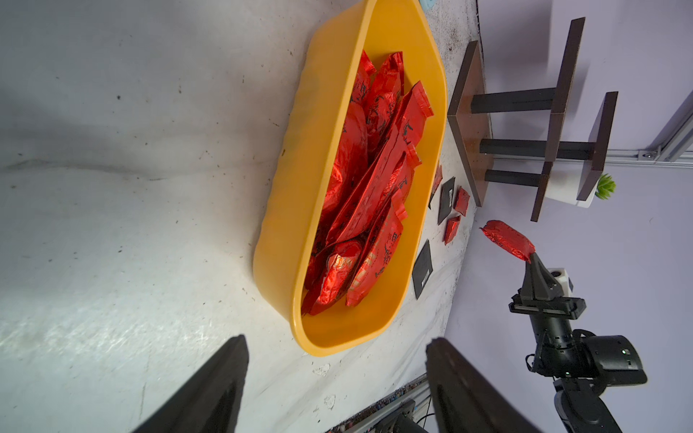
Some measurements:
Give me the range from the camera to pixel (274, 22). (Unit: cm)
16.6 cm, roughly.
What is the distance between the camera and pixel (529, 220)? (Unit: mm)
744 mm, roughly.
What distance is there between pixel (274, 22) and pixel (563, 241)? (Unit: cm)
It comes to 87.4 cm.
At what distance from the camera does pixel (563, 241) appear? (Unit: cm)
Somewhere near 68.6 cm.
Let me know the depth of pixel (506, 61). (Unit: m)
Pixel (506, 61) sits about 0.538 m away.
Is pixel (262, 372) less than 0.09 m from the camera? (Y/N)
N
